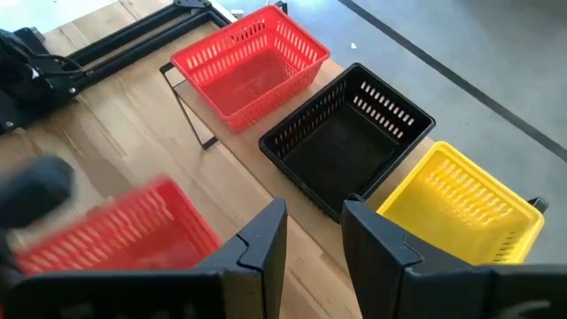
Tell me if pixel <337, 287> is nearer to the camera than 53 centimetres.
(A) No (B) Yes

(B)

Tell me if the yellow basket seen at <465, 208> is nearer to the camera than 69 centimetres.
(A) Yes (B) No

(A)

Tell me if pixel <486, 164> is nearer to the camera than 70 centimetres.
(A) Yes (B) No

(B)

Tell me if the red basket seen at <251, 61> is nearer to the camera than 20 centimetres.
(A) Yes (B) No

(B)

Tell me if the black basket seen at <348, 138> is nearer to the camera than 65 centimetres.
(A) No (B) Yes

(B)

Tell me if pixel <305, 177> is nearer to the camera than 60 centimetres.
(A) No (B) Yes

(B)

